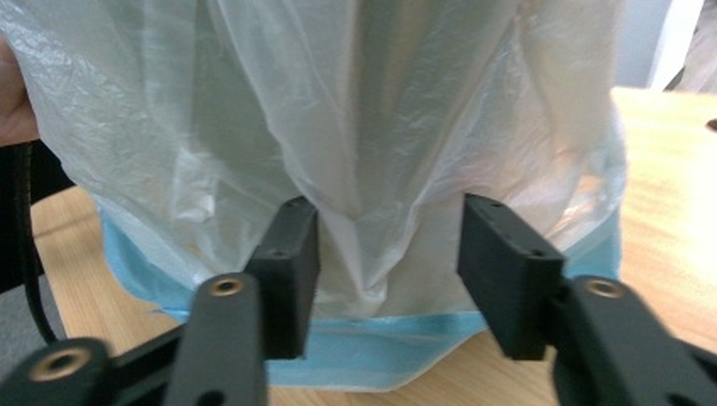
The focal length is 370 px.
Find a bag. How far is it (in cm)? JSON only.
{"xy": [372, 235], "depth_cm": 9.6}
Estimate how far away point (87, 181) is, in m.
0.097
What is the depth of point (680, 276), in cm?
21.2
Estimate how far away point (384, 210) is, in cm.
9.4
